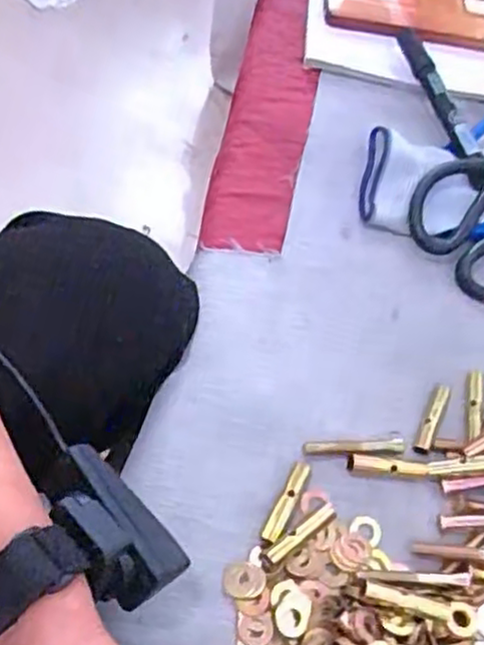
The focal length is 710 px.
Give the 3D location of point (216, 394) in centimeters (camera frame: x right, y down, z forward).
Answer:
(-1.4, 3.9, 38.6)

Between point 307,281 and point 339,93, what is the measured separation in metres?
0.160

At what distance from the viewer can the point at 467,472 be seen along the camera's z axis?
37.3cm

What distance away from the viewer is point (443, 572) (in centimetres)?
34.9

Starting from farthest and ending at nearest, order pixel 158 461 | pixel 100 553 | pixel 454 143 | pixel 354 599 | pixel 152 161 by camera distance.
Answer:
1. pixel 152 161
2. pixel 454 143
3. pixel 158 461
4. pixel 354 599
5. pixel 100 553

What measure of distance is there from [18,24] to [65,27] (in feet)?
0.225

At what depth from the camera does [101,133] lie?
107.9cm

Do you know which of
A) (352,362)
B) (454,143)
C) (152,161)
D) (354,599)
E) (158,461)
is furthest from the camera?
(152,161)

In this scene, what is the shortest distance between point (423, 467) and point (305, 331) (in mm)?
101

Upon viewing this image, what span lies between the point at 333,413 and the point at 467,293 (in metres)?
0.125

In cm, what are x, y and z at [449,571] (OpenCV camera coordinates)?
(10.2, 12.3, 34.9)

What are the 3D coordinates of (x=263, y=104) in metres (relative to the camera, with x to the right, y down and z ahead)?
(0.014, -0.148, 0.498)

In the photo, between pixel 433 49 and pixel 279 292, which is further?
pixel 433 49

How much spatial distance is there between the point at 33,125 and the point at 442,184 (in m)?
0.777

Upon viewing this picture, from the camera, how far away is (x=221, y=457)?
1.209ft

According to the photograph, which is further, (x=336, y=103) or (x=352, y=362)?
(x=336, y=103)

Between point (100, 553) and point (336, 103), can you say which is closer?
point (100, 553)

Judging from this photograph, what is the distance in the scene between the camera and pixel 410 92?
1.679 ft

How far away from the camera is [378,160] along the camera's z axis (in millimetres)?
470

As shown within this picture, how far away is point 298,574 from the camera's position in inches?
13.29

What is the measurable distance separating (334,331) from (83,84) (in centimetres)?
80.1

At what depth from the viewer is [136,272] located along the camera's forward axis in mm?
396

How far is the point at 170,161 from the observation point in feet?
3.543
